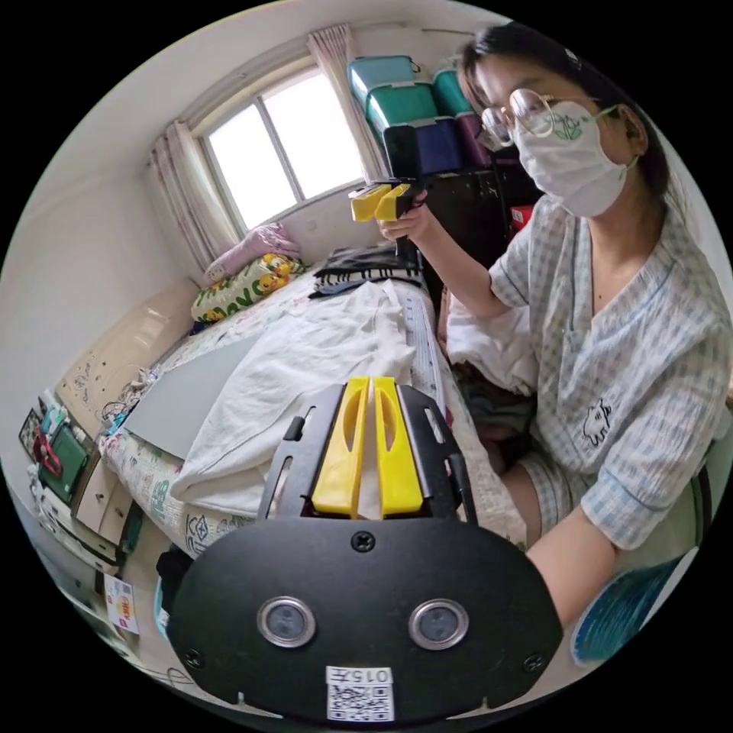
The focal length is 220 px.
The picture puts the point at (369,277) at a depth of 80cm.
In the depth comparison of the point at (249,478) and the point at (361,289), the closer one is the point at (249,478).
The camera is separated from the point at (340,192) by 167cm.
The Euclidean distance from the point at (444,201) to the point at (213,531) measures 183cm.
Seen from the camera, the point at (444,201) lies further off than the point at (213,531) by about 90cm.
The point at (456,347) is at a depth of 50cm.
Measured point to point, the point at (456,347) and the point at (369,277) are 48cm apart.
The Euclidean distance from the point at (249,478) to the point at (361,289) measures 51cm.
